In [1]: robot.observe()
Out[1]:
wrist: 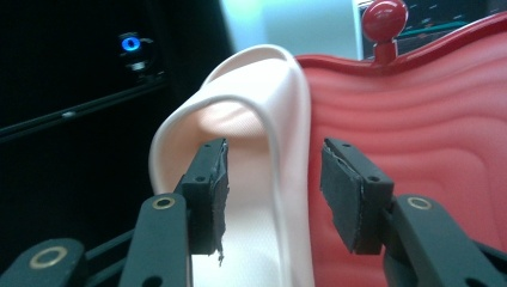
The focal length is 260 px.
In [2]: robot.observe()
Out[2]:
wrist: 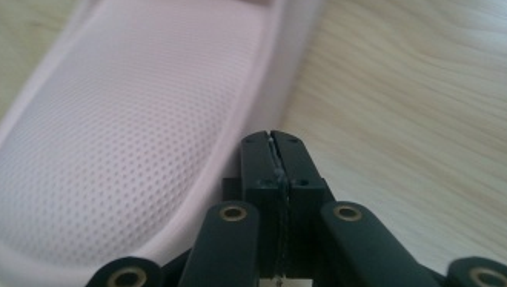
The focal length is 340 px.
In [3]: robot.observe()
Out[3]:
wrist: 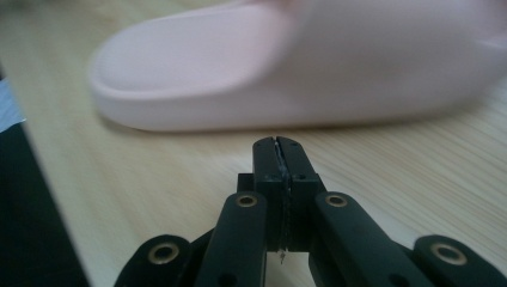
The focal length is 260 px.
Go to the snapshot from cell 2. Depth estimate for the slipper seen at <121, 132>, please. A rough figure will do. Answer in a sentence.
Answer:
By my estimate, the slipper seen at <121, 132> is 108 mm from the camera.
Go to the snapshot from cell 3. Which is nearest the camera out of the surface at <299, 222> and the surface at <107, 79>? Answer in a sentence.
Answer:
Between the surface at <299, 222> and the surface at <107, 79>, the one that comes first in depth is the surface at <299, 222>.
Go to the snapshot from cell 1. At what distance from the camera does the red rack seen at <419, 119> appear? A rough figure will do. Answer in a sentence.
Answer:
The photo places the red rack seen at <419, 119> at a depth of 181 mm.
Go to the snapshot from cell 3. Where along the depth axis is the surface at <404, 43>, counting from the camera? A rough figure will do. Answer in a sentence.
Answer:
Looking through the camera, the surface at <404, 43> is about 110 mm away.
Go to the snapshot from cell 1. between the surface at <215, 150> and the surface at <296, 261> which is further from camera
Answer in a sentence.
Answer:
Ranking the surface at <215, 150> and the surface at <296, 261> by depth, the farther comes out as the surface at <296, 261>.
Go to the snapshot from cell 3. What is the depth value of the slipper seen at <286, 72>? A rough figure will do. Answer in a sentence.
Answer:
The distance between the lens and the slipper seen at <286, 72> is 121 mm.
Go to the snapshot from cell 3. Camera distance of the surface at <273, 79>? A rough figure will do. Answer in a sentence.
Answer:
The distance from the camera to the surface at <273, 79> is 123 mm.
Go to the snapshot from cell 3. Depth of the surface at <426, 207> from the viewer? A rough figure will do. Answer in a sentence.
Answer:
The distance from the camera to the surface at <426, 207> is 116 mm.
